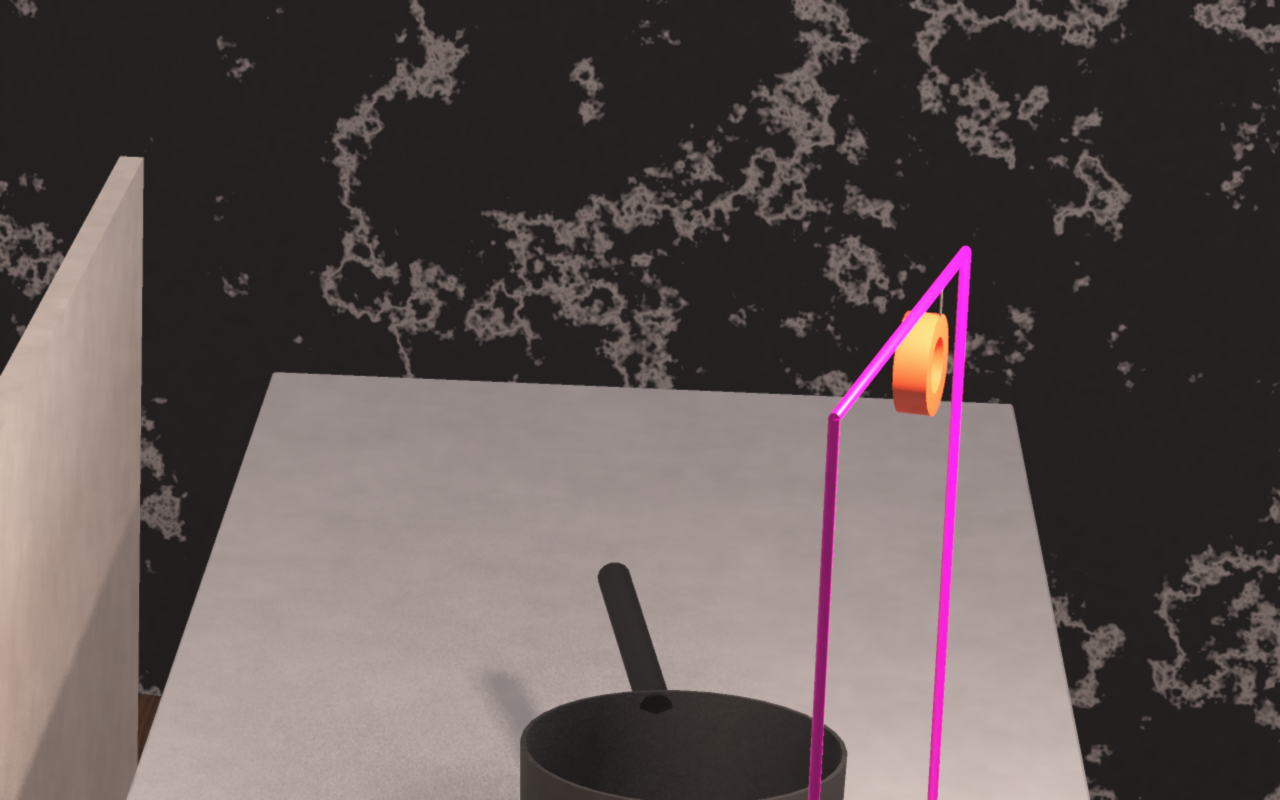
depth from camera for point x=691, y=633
345 cm from the camera.
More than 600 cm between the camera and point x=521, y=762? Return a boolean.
false
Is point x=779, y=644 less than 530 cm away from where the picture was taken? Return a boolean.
true
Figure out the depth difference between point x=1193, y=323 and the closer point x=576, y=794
Roughly 258 cm.
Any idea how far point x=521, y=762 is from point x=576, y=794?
About 7 cm.
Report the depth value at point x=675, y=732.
Roughly 299 cm.
